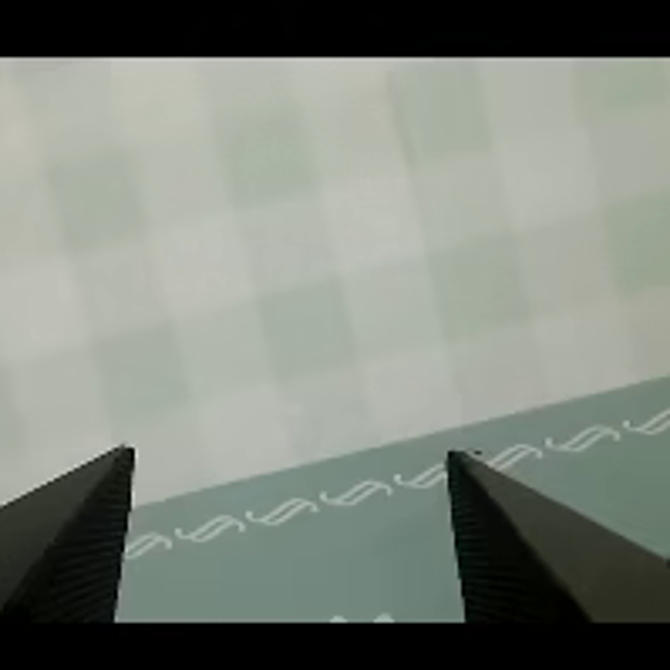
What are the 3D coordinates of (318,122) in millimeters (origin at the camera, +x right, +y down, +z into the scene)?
(-7, -91, 351)

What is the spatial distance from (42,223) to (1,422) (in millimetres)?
92

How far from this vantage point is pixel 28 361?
35.9cm

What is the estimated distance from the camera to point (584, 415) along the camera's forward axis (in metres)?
0.363

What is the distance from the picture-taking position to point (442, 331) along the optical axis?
0.359 metres

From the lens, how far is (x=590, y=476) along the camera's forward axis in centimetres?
36.5

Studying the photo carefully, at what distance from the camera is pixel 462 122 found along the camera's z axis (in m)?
0.350

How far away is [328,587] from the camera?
0.368 m

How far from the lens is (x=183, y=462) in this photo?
36.3 centimetres

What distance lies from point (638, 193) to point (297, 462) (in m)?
0.188

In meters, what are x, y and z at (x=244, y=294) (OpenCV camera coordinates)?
(-0.040, -0.018, 0.357)

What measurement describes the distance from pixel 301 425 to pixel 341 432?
0.018 metres

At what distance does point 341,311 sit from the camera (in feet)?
1.174

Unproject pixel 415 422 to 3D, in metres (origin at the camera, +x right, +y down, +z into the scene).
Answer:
(0.036, 0.039, 0.362)

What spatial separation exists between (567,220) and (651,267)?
0.042m

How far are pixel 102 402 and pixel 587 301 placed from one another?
219 millimetres

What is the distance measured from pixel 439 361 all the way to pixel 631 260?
9.3cm

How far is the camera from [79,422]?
36.2 centimetres
